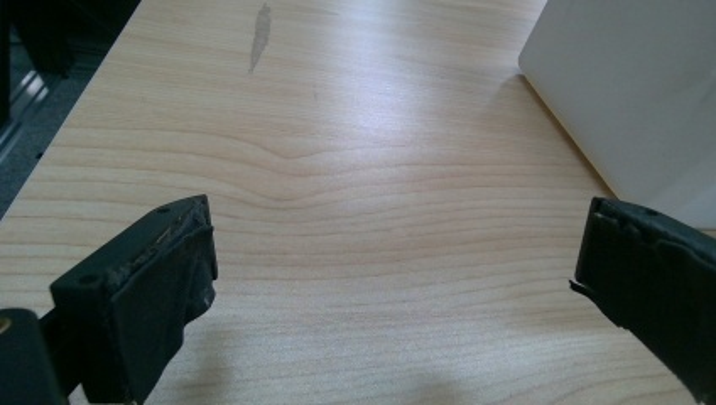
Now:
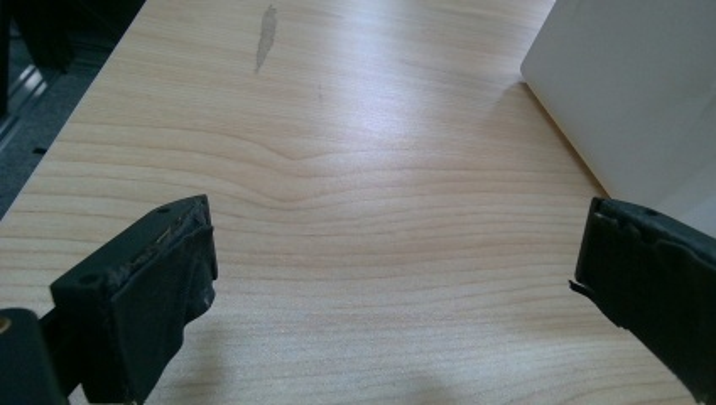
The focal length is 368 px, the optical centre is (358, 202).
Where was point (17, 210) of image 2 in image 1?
[13, 215]
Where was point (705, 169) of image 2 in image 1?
[704, 158]
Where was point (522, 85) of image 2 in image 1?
[520, 78]
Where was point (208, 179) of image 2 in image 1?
[204, 180]
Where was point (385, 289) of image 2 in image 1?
[382, 287]
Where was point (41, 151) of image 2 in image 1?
[40, 156]
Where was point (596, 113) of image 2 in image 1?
[595, 105]
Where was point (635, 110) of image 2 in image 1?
[634, 100]
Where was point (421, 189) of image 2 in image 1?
[418, 186]
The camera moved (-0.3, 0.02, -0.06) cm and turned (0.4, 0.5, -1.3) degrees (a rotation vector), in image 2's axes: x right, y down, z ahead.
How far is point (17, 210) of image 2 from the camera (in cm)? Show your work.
In image 1: (13, 215)
Lens distortion: small
With the camera's turn undone = (13, 215) rotated by (-0.4, -0.5, 1.3) degrees = (7, 210)
Disparity in x = 7 − 17 = -10 px
Pixels from centre = 7 − 358 = -351 px
Depth = (focal length × move right − pixels from centre × move ahead) / disparity = (368 × (-0.3) − (-351) × (-0.06)) / (-10) = (-110.4 − 21.06) / (-10) = -131.46 / (-10) = 13.1 cm
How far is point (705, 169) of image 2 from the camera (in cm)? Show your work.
In image 1: (704, 158)
Lens distortion: small
With the camera's turn undone = (704, 158) rotated by (-0.4, -0.5, 1.3) degrees = (699, 169)
Disparity in x = 699 − 705 = -6 px, too small to triangulate
Estimated depth ≈ 15.2 cm
